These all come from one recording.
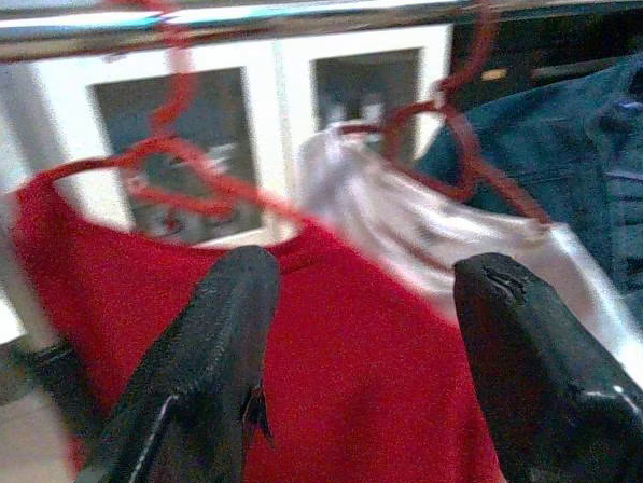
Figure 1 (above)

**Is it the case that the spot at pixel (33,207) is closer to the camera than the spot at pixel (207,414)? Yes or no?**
No.

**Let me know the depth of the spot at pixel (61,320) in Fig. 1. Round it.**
About 11 in.

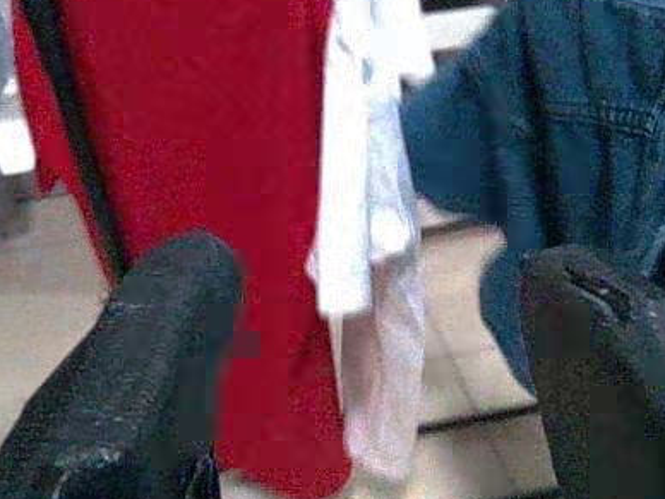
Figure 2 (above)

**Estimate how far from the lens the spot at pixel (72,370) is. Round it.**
About 3 in.

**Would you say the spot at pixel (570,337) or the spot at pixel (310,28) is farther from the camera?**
The spot at pixel (310,28).

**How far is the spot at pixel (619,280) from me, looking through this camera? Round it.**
About 3 in.

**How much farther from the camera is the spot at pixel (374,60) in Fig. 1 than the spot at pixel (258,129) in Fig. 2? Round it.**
9 in.

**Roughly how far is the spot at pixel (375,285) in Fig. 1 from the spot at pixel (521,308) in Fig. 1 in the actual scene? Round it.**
About 5 in.

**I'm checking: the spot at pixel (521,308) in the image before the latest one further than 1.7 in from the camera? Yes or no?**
Yes.

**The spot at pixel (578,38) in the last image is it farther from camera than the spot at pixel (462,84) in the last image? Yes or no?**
No.

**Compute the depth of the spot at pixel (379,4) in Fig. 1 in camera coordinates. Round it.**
About 9 in.

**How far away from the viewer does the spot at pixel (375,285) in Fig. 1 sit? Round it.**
About 8 in.

